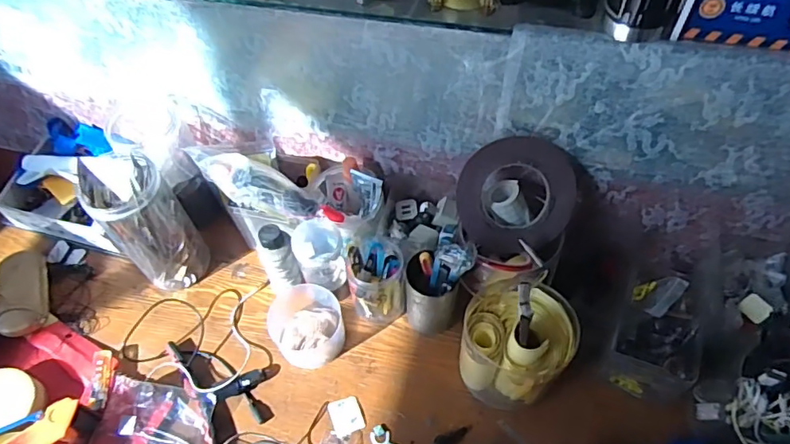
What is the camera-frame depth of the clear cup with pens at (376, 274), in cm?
69.6
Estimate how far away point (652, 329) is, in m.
0.606
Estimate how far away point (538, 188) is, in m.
0.634
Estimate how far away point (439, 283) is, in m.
0.643
